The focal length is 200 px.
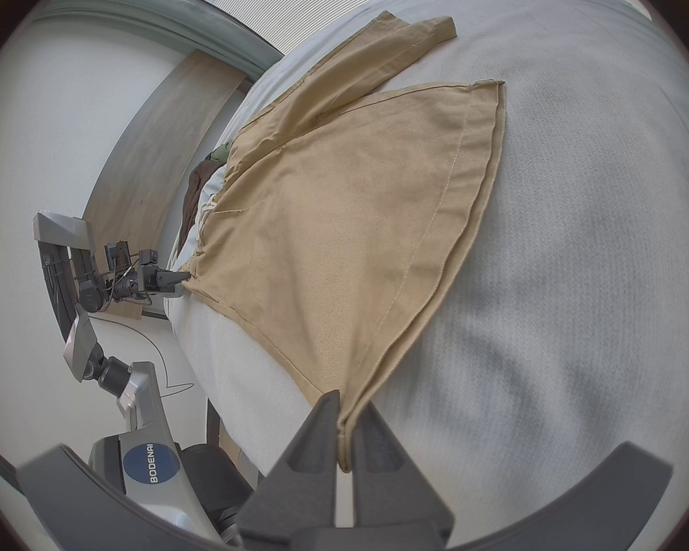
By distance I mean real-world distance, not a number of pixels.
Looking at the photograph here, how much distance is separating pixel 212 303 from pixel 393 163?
0.29 metres

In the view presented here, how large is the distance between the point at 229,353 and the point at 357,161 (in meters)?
0.25

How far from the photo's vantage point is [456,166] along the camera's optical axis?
0.10 meters

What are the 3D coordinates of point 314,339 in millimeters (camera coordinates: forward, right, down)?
(135, -21, 44)

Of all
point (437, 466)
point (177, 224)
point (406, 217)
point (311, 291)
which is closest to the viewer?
point (437, 466)

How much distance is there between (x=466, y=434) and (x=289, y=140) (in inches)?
12.57

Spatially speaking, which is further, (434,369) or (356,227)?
(356,227)

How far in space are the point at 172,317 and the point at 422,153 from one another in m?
0.79

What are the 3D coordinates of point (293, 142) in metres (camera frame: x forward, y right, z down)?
(0.224, -0.063, -0.164)

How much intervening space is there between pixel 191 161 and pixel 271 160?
1.01 metres

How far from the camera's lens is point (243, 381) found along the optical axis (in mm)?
192

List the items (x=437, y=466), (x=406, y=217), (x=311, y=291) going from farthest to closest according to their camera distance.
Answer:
(x=311, y=291)
(x=406, y=217)
(x=437, y=466)

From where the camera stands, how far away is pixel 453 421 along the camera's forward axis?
76 millimetres

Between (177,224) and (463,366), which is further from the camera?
(177,224)

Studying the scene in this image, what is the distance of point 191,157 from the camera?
808 mm

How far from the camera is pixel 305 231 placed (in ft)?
0.55

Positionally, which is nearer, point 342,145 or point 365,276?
point 365,276

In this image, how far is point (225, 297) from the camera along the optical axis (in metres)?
0.24

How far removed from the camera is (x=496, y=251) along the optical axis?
8.4cm

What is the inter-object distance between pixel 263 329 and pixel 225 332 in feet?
0.34

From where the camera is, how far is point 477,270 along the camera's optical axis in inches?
3.45

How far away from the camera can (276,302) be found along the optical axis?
17.6 cm

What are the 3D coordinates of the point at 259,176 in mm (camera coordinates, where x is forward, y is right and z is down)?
(252, -115, -135)
